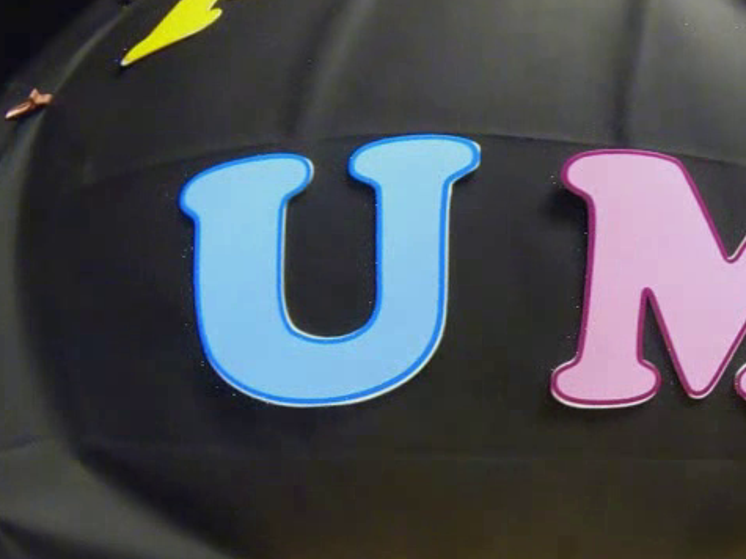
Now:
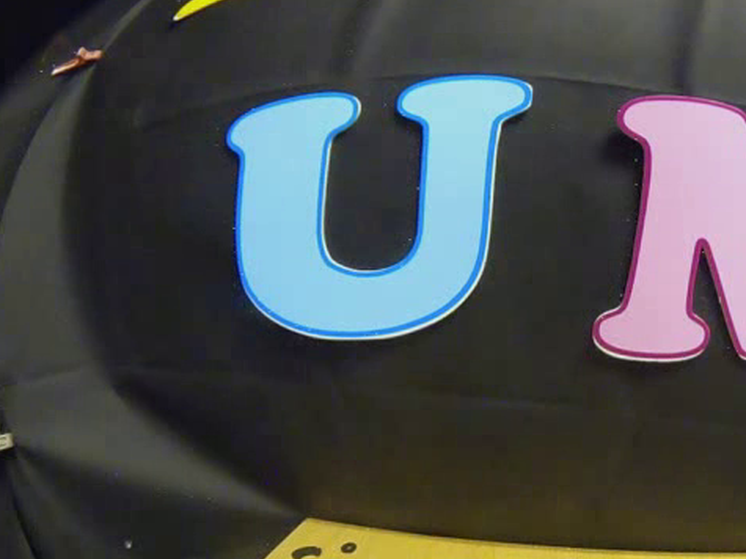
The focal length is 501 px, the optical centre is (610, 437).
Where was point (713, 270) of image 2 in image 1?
[659, 317]
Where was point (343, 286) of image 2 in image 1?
[306, 353]
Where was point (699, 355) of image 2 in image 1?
[651, 398]
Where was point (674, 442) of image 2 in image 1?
[635, 479]
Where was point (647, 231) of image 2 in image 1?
[596, 285]
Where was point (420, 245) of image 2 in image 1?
[380, 310]
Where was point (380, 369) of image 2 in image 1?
[348, 433]
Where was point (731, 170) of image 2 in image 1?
[670, 220]
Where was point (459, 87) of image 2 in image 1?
[408, 147]
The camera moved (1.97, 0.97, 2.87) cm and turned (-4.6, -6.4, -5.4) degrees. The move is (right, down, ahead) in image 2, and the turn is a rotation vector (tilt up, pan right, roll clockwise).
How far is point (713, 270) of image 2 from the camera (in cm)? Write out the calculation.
Same point in image 1: (659, 317)
Lens distortion: too large to triangulate
Depth ≈ 44.9 cm
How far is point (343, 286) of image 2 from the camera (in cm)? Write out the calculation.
Same point in image 1: (306, 353)
Lens distortion: too large to triangulate
Depth ≈ 41.9 cm
